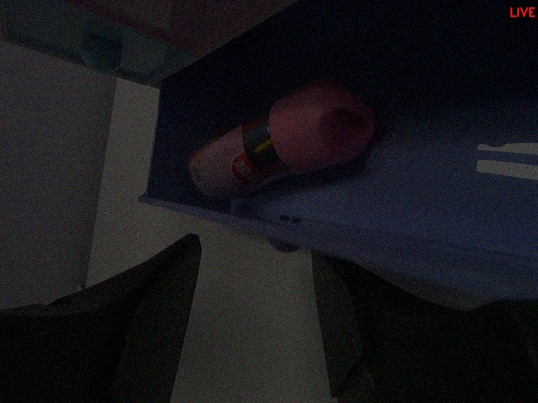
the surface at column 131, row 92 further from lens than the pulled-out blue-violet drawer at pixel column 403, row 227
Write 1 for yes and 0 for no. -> 1
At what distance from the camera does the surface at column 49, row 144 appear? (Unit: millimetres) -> 704 mm
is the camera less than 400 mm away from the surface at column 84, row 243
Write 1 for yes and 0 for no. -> 0
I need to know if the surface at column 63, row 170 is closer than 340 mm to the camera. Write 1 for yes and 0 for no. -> 0
